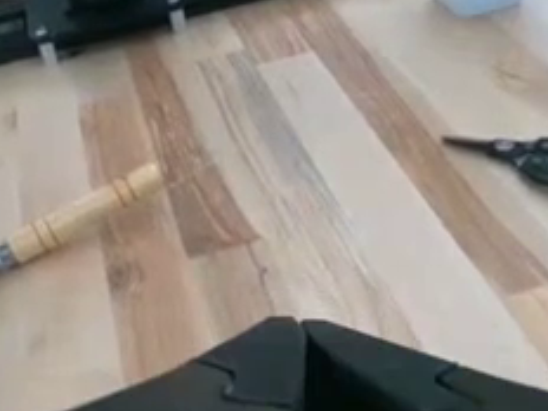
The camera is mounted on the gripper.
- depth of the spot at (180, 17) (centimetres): 61.3
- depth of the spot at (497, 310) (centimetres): 35.5
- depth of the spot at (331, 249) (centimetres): 39.7
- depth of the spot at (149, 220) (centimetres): 43.2
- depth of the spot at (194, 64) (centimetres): 56.9
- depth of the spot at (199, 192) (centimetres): 44.7
